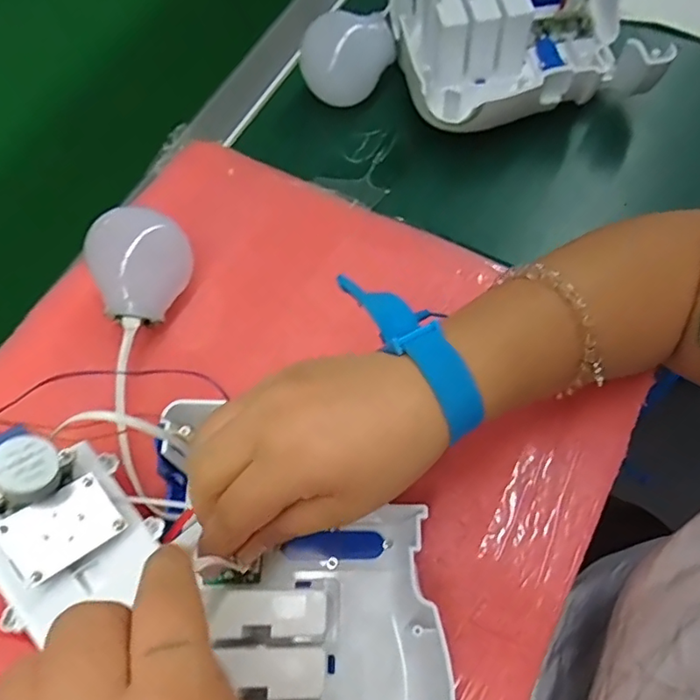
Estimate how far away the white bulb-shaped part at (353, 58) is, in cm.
42.2
